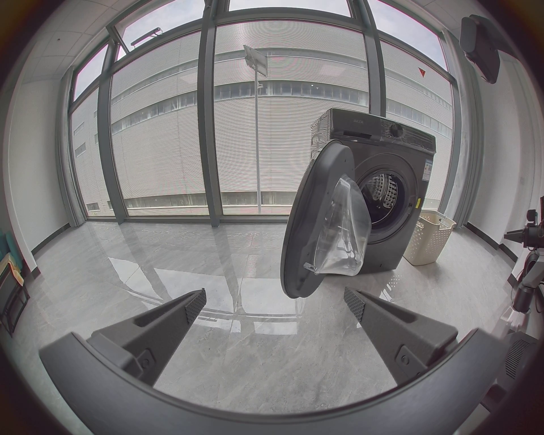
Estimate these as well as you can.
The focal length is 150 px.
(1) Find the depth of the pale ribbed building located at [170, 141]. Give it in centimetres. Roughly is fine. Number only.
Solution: 115
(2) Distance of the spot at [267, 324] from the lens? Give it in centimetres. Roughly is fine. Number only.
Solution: 55
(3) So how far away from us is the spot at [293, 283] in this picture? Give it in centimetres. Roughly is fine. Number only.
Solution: 27
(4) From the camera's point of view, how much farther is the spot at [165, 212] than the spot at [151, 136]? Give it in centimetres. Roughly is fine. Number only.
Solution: 39
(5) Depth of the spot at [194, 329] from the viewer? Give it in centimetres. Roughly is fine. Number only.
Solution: 50
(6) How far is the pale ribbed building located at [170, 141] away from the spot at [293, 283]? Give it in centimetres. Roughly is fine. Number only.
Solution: 160
